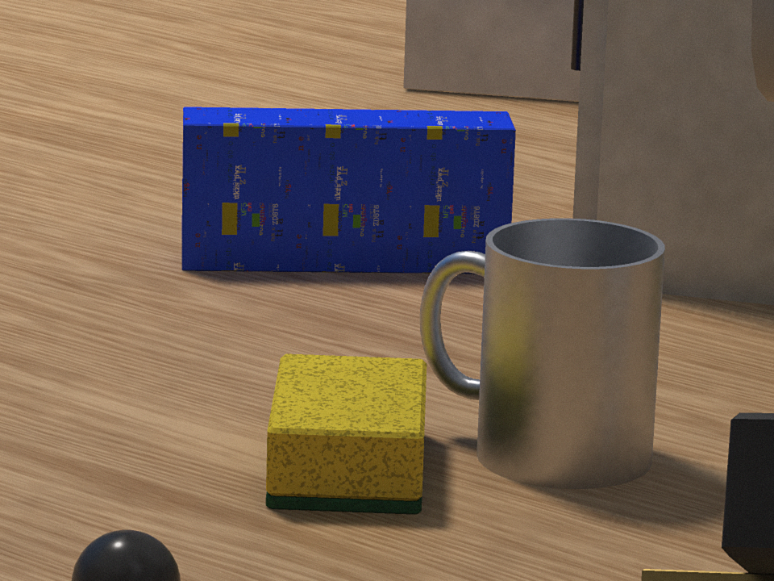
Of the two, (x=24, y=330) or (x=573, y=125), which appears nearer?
(x=24, y=330)

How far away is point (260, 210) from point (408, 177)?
0.273 feet

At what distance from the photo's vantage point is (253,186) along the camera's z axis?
164.3 centimetres

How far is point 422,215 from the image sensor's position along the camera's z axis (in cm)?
165.5

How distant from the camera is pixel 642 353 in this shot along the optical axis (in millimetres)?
1350

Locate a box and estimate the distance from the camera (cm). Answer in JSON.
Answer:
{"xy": [341, 188], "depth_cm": 164.7}

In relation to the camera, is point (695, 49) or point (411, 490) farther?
point (695, 49)

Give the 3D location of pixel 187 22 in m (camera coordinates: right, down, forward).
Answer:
(-0.150, -0.202, 2.267)

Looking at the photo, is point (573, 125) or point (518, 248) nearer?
point (518, 248)

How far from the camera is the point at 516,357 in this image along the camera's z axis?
1.346 meters

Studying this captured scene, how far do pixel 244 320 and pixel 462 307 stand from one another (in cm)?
12.0

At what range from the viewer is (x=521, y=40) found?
2048 mm

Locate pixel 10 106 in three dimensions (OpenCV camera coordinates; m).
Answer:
(-0.250, -0.122, 1.999)

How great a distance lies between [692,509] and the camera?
1.335m

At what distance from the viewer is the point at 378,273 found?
1.663 meters

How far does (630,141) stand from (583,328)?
31.0 centimetres

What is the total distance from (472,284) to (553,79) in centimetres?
43.2

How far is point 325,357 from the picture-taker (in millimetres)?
1403
